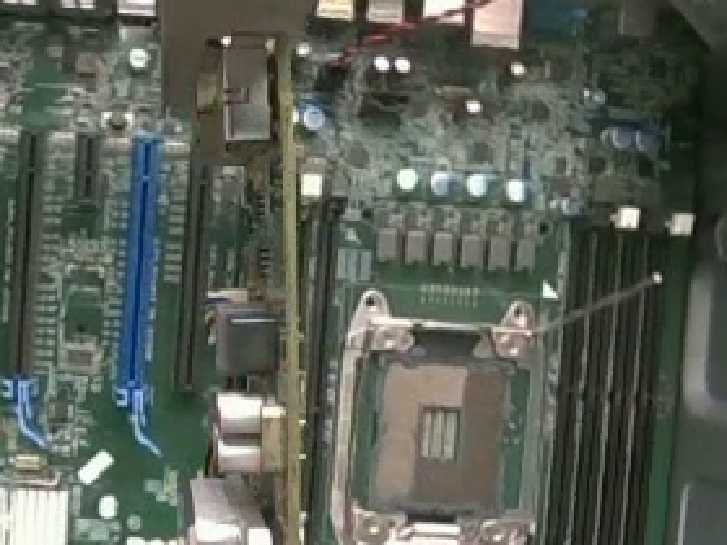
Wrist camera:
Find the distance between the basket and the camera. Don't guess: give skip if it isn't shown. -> skip
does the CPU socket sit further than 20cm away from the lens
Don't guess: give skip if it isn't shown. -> Yes.
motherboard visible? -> Yes.
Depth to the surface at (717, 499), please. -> 38.3cm.
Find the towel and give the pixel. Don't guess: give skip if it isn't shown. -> skip
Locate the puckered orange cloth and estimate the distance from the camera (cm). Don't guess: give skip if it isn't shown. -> skip
